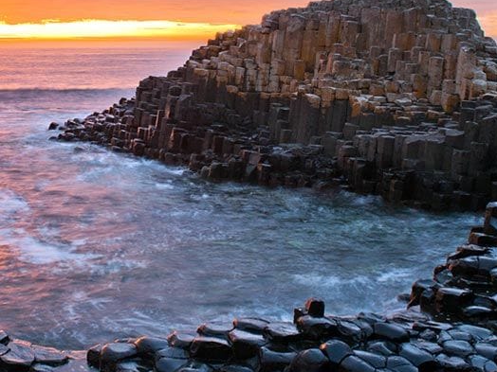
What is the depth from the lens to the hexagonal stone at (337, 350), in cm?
729.7
